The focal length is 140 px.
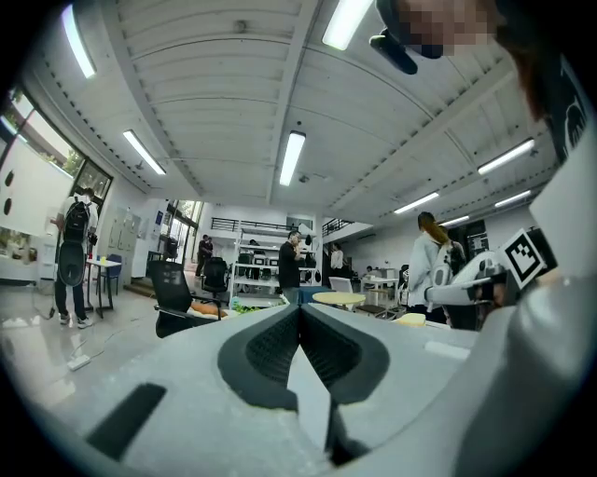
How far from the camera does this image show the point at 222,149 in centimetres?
202.3

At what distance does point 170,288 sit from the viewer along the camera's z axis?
3.007 ft

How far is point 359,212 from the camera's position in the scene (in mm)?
4325

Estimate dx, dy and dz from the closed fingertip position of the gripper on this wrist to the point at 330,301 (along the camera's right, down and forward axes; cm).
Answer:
(32.6, 61.6, 119.4)

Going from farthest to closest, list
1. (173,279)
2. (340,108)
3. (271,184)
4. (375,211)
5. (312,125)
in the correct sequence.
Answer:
(375,211)
(271,184)
(312,125)
(340,108)
(173,279)

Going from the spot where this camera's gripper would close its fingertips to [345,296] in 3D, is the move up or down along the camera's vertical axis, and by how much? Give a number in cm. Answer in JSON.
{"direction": "down", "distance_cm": 66.4}

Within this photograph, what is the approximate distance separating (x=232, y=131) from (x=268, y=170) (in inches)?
40.31

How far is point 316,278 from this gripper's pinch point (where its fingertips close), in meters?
3.250

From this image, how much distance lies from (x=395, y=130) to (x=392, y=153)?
0.489m

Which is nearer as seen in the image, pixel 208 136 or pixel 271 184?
pixel 208 136

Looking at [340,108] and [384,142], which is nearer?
[340,108]

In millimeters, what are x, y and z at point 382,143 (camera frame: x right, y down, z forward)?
(1364, -1443, 1804)

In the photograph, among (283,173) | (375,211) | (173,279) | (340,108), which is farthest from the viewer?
(375,211)

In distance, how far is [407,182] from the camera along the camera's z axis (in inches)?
101.95

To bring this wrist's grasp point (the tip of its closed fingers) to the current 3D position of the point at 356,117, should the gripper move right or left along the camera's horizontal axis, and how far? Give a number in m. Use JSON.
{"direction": "right", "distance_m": 0.782}

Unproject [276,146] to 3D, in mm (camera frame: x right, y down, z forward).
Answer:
(-296, -1274, 1836)

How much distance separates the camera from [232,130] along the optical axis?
168.2 cm

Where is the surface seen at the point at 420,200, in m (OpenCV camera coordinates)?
(2.732, -0.749, 2.493)

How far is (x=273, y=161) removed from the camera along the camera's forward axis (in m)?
2.188

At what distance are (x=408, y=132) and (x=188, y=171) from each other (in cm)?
416.2

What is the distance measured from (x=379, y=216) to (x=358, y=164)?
9.351ft

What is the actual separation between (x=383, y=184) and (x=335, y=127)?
75.25 inches

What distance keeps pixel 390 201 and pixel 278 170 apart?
10.282 feet

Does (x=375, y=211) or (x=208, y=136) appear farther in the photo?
(x=375, y=211)

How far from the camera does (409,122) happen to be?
1306 millimetres

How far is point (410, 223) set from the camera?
4326 mm

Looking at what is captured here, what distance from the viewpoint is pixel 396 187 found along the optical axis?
112.70 inches
